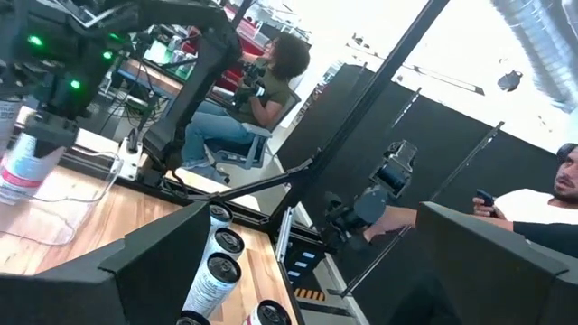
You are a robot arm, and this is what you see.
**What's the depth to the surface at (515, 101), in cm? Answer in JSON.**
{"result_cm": 336.0}

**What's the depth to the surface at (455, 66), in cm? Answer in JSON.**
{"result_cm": 353.4}

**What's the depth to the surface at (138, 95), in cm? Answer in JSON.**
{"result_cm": 259.6}

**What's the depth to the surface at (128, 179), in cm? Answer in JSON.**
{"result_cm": 66.9}

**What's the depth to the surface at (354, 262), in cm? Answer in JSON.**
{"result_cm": 251.1}

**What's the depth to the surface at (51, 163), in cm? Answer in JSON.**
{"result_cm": 46.3}

